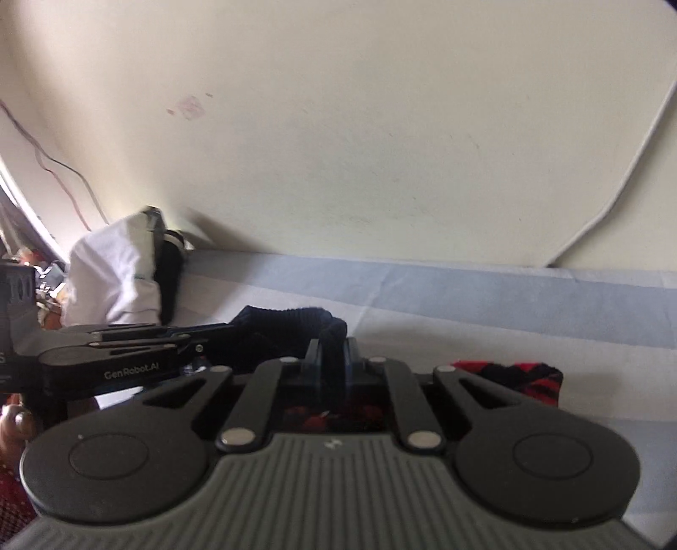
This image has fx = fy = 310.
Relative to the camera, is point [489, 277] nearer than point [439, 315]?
Yes
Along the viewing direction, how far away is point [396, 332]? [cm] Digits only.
26.0
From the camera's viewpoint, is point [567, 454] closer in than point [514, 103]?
Yes
